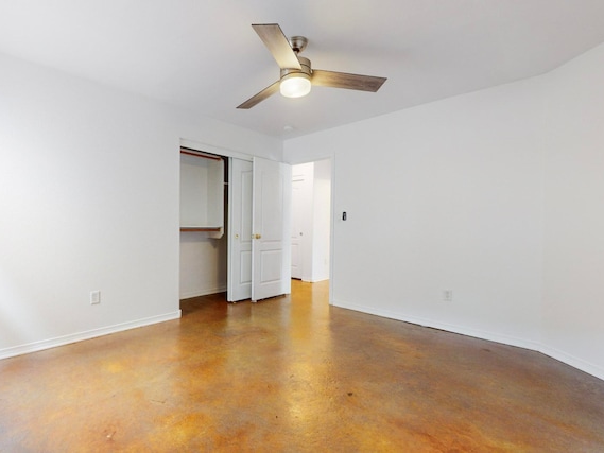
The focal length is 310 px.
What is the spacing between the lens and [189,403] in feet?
6.51

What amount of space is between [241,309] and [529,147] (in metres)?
3.72

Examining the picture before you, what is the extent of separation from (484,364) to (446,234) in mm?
1334

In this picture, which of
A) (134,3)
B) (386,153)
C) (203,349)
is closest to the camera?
(134,3)

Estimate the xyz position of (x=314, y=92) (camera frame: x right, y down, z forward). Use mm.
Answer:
(137, -1405, 3229)

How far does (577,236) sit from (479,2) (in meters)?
1.96

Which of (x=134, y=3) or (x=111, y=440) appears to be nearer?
(x=111, y=440)

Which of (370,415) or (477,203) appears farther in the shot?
(477,203)

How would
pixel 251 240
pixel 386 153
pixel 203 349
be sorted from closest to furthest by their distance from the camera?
pixel 203 349, pixel 386 153, pixel 251 240

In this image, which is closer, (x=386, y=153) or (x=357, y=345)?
(x=357, y=345)

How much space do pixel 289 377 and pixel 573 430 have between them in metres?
1.75

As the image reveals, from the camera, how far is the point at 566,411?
1.88 m

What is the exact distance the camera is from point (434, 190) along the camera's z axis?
3.43 meters

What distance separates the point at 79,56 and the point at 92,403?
2.69 meters

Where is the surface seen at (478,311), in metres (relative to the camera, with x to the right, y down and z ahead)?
(1.82, 0.88, 3.12)

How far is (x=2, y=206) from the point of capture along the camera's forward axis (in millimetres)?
2635

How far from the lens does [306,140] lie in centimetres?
475

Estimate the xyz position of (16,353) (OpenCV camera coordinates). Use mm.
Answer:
(-2442, 1092, 2697)

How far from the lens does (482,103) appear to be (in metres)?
3.08

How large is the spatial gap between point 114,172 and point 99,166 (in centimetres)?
14

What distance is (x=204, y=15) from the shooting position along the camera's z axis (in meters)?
2.06

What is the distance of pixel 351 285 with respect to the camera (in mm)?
4162

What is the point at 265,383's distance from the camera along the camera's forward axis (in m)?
2.22
